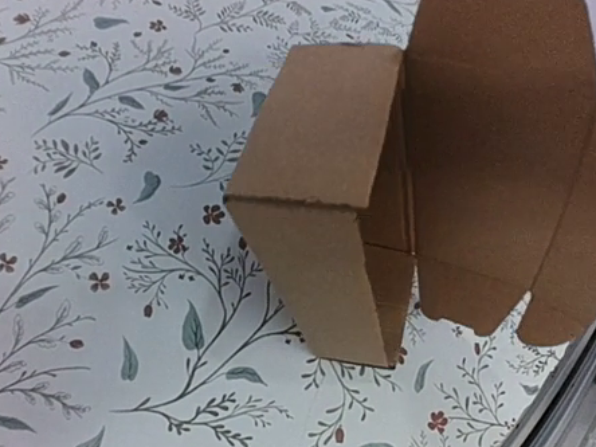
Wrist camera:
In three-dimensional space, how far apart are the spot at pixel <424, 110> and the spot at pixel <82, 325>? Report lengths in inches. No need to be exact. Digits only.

9

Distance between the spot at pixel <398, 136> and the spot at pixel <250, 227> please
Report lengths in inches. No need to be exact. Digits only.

4

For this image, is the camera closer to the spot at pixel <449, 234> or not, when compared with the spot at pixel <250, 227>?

no

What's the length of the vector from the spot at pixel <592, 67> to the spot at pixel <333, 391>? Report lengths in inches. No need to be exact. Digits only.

10

